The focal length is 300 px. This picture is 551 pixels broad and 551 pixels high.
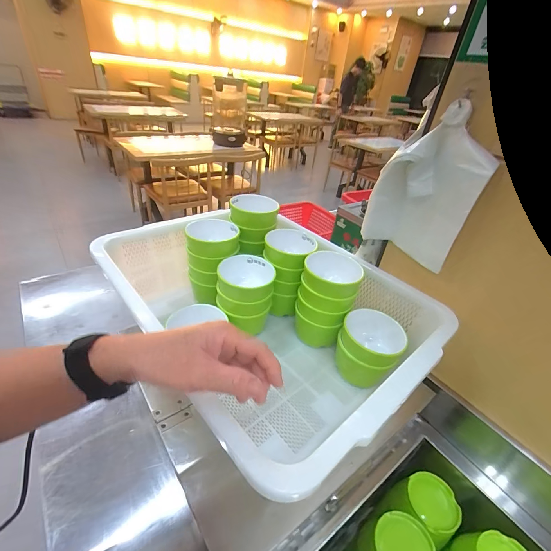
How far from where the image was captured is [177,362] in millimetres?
249

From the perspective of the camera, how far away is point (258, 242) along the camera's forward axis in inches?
25.57

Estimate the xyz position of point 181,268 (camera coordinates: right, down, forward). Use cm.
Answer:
(-20.7, -1.6, 65.6)

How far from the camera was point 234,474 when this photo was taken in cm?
45.4

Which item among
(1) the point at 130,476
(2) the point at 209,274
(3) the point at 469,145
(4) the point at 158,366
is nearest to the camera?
(4) the point at 158,366

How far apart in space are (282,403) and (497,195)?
459 millimetres

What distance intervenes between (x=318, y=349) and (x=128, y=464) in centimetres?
38.1

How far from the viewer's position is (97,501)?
0.442m

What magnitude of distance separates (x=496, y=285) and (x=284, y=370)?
38.8 centimetres

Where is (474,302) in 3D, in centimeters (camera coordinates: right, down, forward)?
(35.1, 4.8, 52.2)

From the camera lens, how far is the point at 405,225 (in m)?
0.522

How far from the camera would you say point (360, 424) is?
1.041ft

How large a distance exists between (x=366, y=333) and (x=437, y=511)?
32.3cm

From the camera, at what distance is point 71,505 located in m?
0.434

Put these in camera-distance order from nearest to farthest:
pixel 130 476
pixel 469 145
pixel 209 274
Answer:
pixel 469 145 < pixel 130 476 < pixel 209 274

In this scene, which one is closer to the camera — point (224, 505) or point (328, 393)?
point (224, 505)

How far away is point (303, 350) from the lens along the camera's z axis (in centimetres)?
59.6

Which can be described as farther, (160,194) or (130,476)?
(160,194)

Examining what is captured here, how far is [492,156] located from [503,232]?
0.123m

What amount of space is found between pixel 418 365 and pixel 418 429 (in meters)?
0.306

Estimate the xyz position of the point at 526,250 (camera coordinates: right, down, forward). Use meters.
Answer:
(0.383, -0.038, 0.454)

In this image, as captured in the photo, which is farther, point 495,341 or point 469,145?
point 495,341

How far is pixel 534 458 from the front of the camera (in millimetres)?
498
